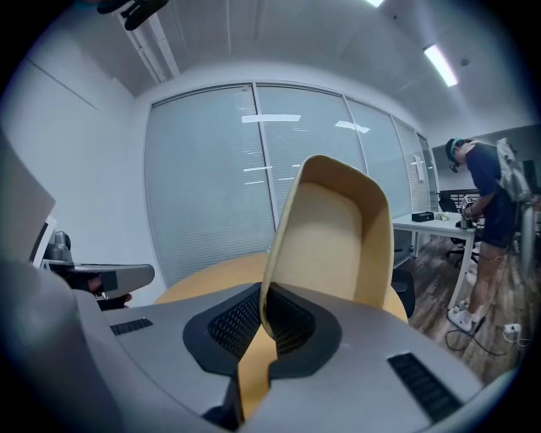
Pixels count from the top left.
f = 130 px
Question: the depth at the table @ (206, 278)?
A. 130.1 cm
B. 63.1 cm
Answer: B.

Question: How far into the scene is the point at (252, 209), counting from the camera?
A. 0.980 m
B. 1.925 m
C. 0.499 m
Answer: A.

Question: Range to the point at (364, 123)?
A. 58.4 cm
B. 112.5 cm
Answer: B.

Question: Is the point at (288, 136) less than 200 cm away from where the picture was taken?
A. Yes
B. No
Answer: A.

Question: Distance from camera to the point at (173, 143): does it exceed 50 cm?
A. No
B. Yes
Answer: B.

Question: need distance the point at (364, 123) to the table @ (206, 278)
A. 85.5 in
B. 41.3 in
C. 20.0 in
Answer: A.

